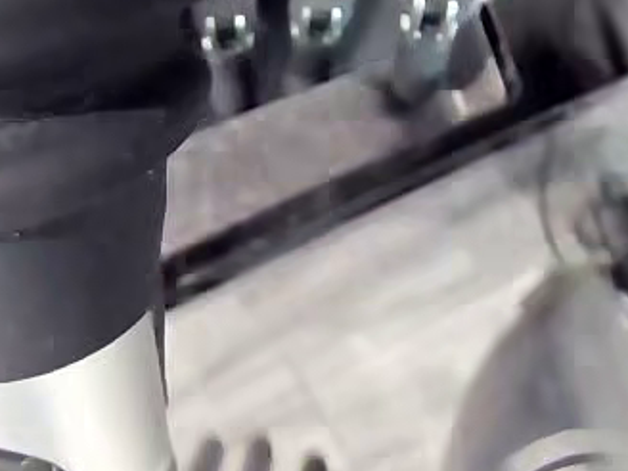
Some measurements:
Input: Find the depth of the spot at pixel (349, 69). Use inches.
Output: The spot at pixel (349, 69) sits about 6.1 inches away.
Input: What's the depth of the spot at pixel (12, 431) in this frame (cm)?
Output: Its depth is about 6.8 centimeters.
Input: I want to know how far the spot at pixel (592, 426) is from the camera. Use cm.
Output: I'd estimate 20.9 centimeters.
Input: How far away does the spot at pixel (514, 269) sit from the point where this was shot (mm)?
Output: 674 millimeters or so.
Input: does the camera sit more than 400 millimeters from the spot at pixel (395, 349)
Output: Yes
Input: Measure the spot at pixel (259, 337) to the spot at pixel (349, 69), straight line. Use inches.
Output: ~32.3 inches
